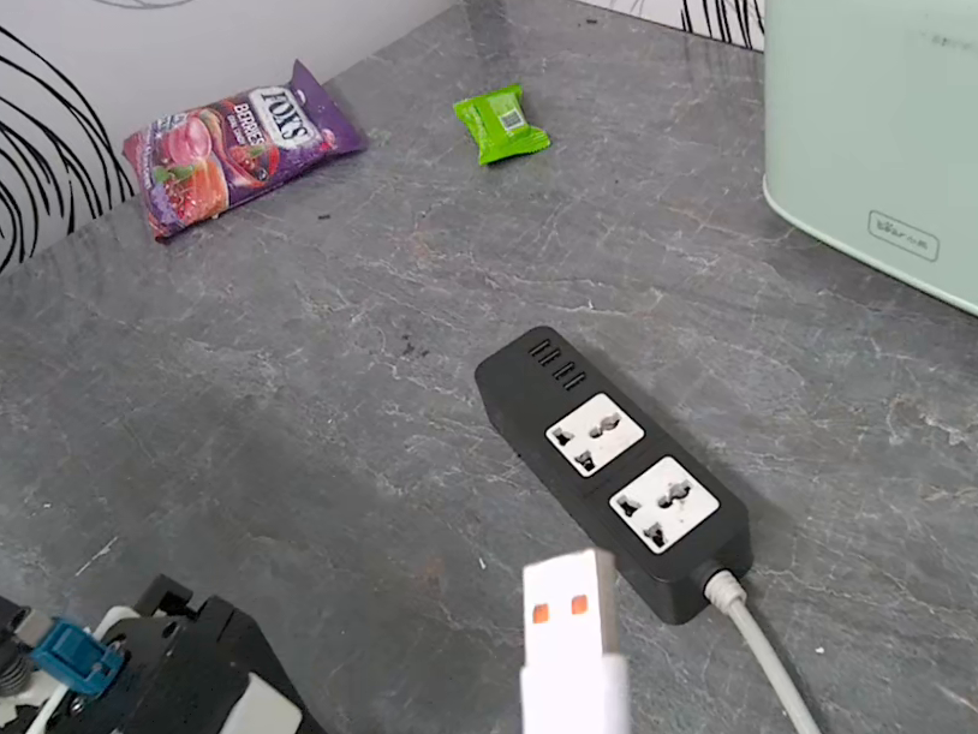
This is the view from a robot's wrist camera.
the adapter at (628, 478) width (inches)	2.2
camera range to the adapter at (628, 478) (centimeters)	34.6
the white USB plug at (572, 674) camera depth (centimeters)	9.4
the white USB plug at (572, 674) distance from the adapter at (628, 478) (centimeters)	25.3
